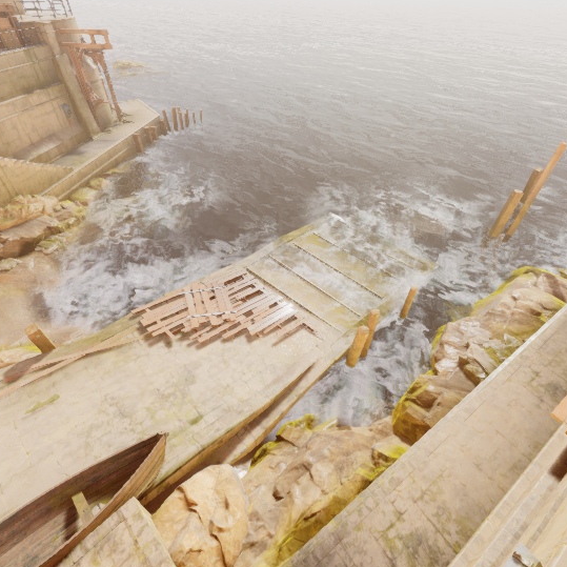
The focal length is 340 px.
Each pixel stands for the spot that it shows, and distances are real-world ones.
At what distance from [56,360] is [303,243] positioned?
39.1 ft

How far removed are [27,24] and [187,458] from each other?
27.1 metres

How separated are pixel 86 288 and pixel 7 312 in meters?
3.05

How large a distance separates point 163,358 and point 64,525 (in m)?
4.87

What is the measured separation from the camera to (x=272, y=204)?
74.8ft

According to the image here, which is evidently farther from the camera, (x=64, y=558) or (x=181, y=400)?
(x=181, y=400)

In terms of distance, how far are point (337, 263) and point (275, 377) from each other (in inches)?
294

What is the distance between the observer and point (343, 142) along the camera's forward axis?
31.0 meters

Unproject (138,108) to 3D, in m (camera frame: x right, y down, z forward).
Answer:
(-13.30, -16.05, 30.38)

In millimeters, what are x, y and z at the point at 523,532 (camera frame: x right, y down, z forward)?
(3880, 4019, 5566)

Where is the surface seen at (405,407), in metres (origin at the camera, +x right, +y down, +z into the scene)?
(3.72, 3.76, 10.37)

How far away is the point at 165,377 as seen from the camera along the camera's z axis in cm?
1094

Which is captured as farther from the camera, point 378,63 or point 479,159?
point 378,63

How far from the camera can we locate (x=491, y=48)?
71025 millimetres

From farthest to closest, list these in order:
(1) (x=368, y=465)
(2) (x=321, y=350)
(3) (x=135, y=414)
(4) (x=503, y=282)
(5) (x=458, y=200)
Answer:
1. (5) (x=458, y=200)
2. (4) (x=503, y=282)
3. (2) (x=321, y=350)
4. (3) (x=135, y=414)
5. (1) (x=368, y=465)

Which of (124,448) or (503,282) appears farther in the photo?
(503,282)

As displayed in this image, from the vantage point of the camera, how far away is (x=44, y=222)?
1795cm

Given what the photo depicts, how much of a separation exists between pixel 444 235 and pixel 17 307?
21.6m

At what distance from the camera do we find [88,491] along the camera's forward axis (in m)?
8.01

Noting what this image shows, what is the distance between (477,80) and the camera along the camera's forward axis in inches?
1950

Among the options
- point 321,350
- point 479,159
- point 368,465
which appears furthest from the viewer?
point 479,159

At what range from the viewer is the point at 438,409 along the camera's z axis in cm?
1005

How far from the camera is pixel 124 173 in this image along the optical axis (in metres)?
24.2
